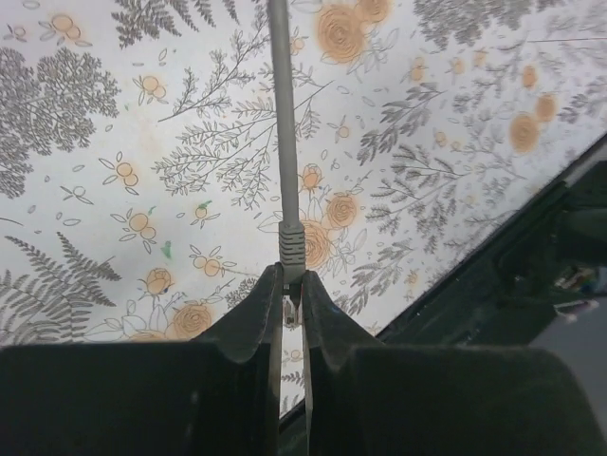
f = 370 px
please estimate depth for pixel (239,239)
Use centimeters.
roughly 28.3cm
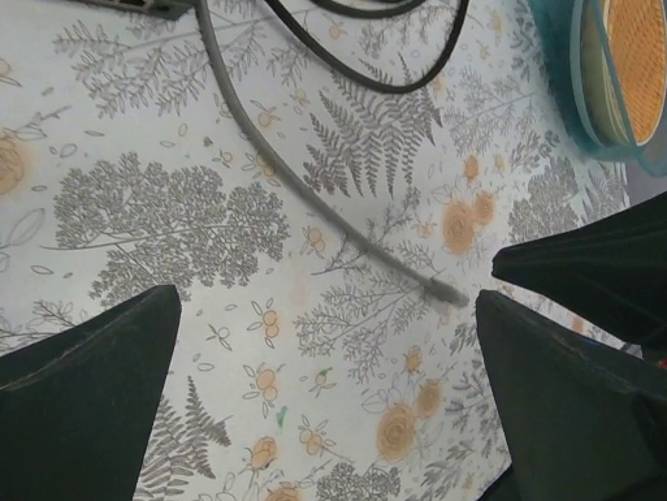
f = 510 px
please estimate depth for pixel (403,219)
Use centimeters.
roughly 38.7cm
